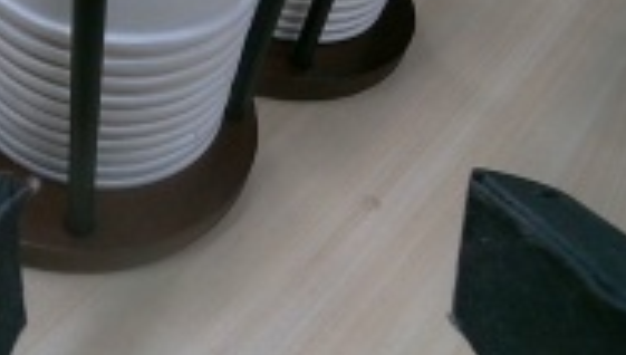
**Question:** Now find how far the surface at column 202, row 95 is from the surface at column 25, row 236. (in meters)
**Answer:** 0.058 m

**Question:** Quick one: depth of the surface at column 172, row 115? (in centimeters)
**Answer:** 18.1 cm

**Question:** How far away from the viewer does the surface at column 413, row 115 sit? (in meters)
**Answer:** 0.270 m

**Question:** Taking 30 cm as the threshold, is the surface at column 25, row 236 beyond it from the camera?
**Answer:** No

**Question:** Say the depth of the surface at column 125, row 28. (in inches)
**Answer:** 6.1 in

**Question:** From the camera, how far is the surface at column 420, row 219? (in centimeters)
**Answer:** 23.7 cm

